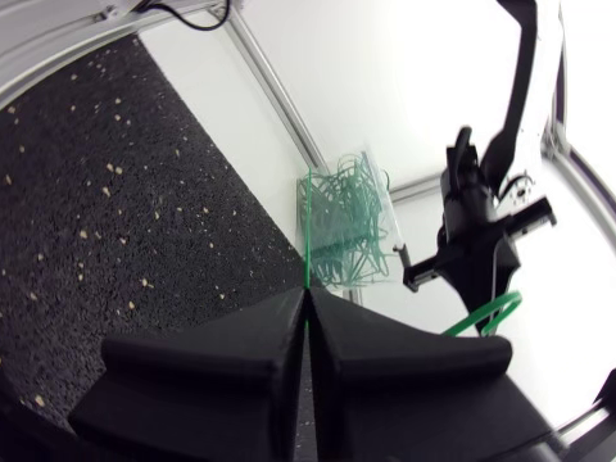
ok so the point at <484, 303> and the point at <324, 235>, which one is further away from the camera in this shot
the point at <324, 235>

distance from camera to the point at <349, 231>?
46.6cm

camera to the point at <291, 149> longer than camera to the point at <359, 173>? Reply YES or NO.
YES

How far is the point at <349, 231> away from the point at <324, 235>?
4.8cm

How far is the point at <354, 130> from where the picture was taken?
73.0cm

